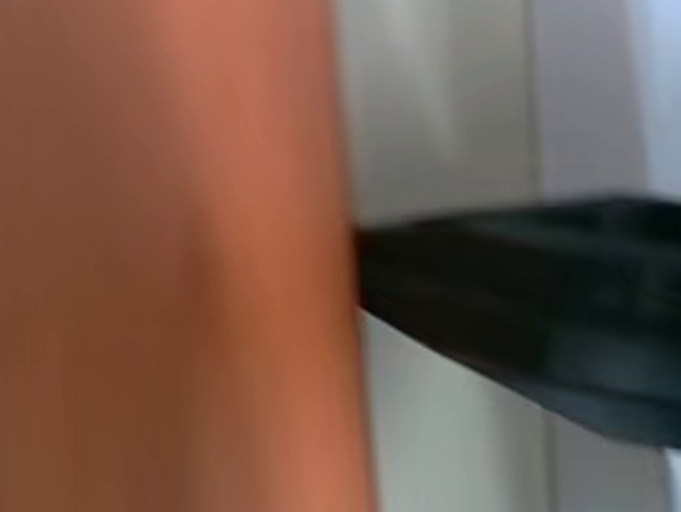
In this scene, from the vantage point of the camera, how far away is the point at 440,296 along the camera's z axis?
0.133 metres

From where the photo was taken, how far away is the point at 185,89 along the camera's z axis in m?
0.102

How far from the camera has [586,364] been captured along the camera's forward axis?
4.89 inches

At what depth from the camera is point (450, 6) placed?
183 millimetres

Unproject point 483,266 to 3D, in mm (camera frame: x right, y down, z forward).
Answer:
(18, 1, 129)

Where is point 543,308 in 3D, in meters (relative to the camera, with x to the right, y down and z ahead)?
(0.025, 0.006, 0.125)

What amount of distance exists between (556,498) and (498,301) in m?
0.078

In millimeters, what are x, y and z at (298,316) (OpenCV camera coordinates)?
(-5, 7, 120)

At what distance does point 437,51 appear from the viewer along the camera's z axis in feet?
0.584

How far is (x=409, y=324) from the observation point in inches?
5.35

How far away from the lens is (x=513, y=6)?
0.196m

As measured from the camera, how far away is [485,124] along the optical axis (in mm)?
185

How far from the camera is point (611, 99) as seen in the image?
7.33 inches
